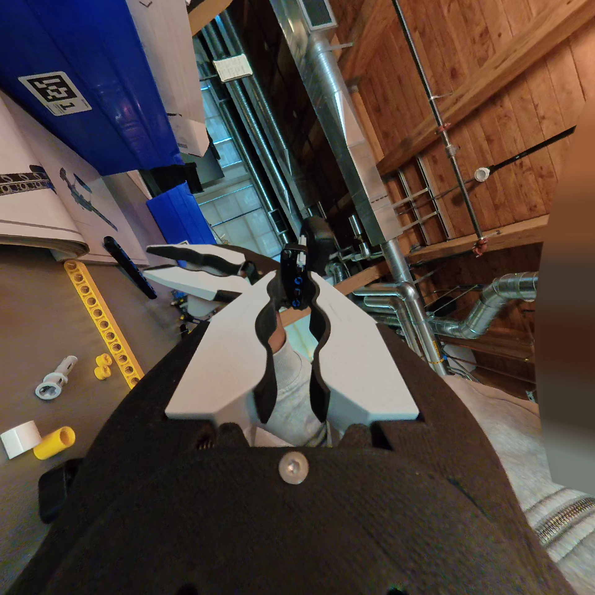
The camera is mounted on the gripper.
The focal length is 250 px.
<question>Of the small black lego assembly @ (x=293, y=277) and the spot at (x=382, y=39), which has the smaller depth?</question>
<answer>small black lego assembly @ (x=293, y=277)</answer>
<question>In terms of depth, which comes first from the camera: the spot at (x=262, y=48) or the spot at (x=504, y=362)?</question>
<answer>spot at (x=504, y=362)</answer>
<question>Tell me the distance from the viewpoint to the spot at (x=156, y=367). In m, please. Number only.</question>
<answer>0.08</answer>
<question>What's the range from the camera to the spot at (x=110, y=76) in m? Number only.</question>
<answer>0.20</answer>
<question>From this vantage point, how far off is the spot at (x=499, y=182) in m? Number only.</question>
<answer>2.35</answer>
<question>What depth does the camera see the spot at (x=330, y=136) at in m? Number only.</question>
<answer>2.92</answer>
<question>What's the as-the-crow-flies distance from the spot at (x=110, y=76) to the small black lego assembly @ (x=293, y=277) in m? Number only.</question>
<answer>0.23</answer>
